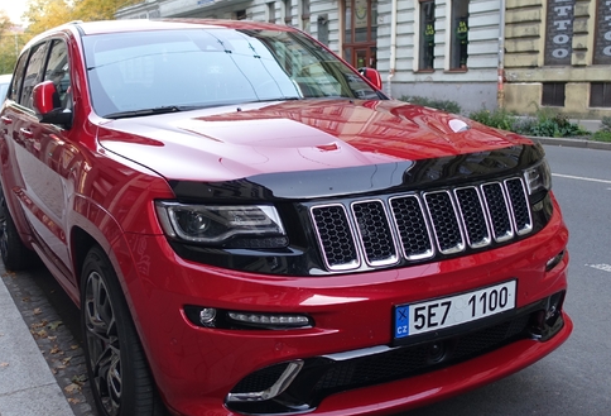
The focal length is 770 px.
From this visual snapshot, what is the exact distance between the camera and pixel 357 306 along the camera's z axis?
260 centimetres

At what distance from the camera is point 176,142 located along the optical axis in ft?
10.2

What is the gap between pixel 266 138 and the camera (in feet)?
10.1

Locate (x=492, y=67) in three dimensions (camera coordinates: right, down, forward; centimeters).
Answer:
(543, -406, 2276)

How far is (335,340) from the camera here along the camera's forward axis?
2.60m

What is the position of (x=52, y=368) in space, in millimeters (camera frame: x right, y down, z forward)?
(-1370, 868, 4107)

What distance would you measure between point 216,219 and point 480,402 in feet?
5.35

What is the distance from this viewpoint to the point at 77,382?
3.89 m

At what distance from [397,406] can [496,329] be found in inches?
23.3

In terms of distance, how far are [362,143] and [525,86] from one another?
1971 centimetres

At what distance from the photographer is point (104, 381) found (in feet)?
10.8

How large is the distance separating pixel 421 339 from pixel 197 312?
2.62 ft

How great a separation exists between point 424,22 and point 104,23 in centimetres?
2235

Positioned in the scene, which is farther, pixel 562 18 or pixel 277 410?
pixel 562 18

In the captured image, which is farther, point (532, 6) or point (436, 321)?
point (532, 6)

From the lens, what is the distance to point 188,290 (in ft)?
8.51

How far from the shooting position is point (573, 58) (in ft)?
66.1

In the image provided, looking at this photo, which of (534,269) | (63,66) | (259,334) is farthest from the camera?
(63,66)

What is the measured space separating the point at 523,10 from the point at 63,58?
19.2 m

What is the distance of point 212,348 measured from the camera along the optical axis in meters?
2.60

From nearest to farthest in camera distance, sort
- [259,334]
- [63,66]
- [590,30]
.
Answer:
1. [259,334]
2. [63,66]
3. [590,30]

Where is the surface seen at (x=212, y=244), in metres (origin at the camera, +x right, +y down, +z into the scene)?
(-0.32, 0.13, 2.62)

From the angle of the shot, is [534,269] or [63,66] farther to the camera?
[63,66]
